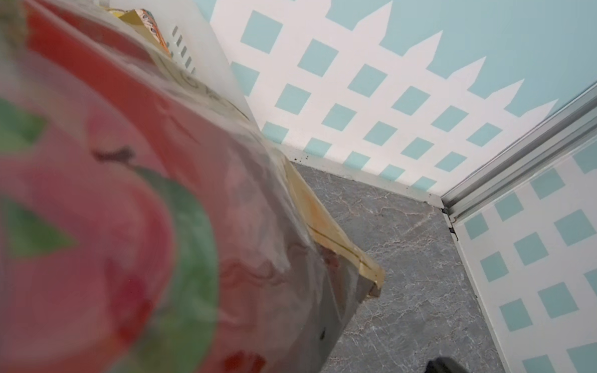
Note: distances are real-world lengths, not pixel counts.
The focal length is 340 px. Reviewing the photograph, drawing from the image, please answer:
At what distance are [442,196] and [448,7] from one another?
0.28 metres

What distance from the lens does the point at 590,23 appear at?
0.35m

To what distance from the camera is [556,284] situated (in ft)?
1.36

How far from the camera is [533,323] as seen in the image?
42.5 cm

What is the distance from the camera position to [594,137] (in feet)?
1.36

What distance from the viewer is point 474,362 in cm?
34.7

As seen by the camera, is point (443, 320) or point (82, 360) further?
point (443, 320)

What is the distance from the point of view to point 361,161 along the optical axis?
45.6 centimetres

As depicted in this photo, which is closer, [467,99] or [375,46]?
[375,46]

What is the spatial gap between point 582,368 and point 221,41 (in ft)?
1.57

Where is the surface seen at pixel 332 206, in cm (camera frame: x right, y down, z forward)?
(3.4, 2.1, 36.4)

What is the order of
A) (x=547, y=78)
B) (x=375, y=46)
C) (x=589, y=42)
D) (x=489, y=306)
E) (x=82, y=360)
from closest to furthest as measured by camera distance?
(x=82, y=360)
(x=375, y=46)
(x=589, y=42)
(x=547, y=78)
(x=489, y=306)

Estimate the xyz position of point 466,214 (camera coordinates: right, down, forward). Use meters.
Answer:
(0.244, 0.039, 0.525)

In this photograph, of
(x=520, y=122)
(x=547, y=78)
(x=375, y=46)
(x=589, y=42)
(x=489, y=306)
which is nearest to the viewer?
(x=375, y=46)

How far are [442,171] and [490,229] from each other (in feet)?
0.34

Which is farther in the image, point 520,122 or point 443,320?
point 520,122

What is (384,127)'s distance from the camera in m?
0.42

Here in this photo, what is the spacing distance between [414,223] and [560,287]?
169 millimetres

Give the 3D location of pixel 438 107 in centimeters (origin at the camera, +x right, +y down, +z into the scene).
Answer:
(15.5, -8.3, 40.3)

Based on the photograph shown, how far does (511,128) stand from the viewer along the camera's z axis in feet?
1.45

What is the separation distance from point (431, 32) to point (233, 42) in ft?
0.61

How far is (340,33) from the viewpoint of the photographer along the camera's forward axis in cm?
32.5

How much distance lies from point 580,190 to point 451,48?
224 millimetres
